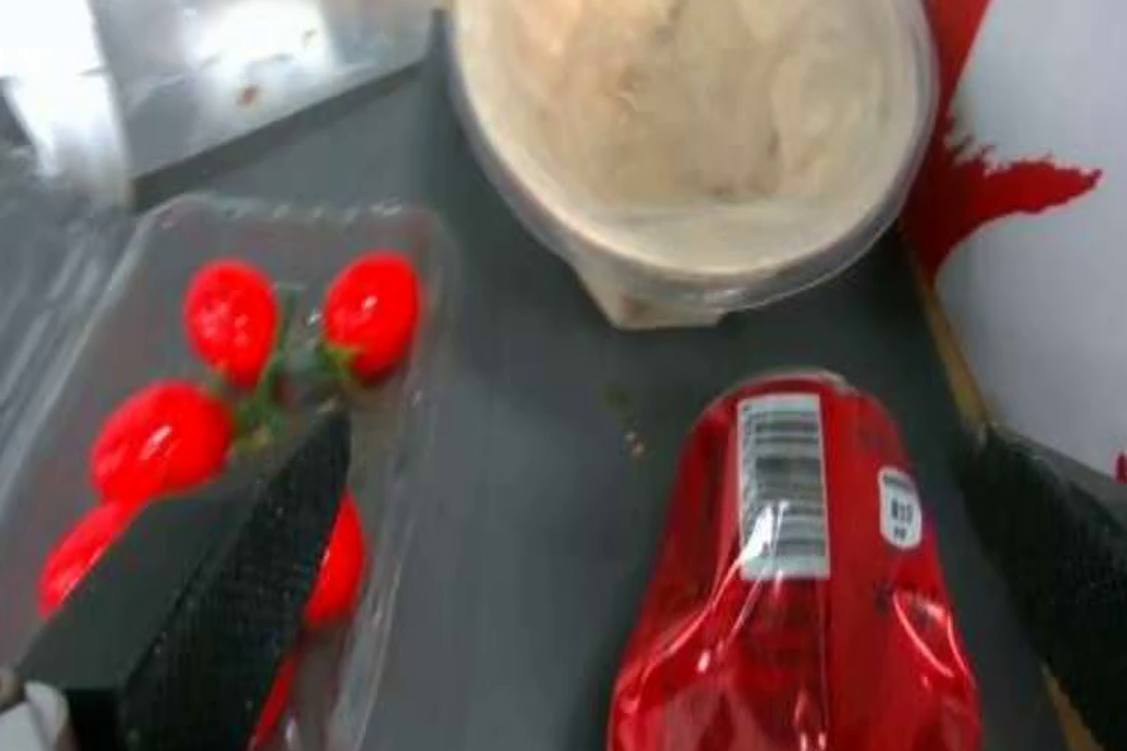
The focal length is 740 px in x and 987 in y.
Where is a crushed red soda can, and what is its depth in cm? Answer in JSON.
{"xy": [796, 713], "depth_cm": 13.8}
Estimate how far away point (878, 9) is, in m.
0.24
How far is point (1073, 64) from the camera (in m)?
0.17
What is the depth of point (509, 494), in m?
0.22
